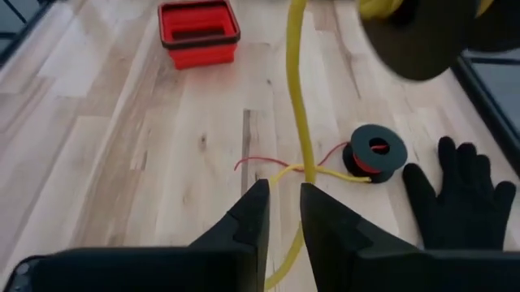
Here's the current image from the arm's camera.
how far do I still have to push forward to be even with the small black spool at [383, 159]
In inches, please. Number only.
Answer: 7.2
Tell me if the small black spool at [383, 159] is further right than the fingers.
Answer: Yes
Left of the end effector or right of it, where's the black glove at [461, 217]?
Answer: right
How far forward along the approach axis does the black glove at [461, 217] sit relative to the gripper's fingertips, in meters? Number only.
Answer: 0.148
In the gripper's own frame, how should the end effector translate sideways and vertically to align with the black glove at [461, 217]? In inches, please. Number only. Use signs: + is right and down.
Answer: [8.2, 4.7]
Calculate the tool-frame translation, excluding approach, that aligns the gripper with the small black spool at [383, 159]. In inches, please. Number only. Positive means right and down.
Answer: [5.1, 2.5]
